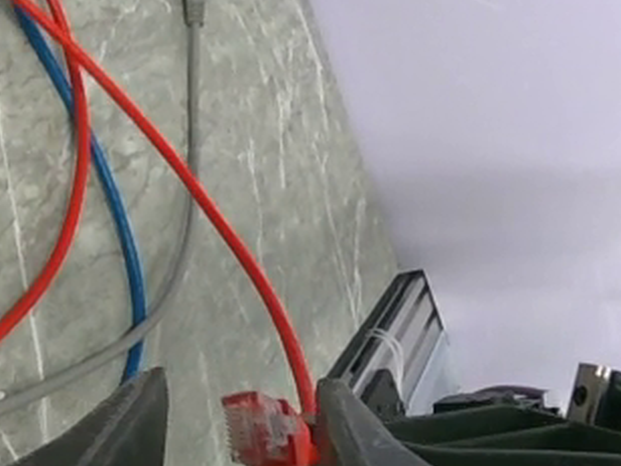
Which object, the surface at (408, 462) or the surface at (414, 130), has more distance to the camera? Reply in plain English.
The surface at (414, 130), it's more distant.

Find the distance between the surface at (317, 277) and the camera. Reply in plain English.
The depth is 62 cm.

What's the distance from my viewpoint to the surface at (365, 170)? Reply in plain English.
Roughly 78 cm.

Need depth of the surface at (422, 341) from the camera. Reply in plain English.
Somewhere near 80 cm.

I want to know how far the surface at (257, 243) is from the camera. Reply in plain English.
I'd estimate 54 cm.

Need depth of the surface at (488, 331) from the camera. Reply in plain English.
I'd say 84 cm.

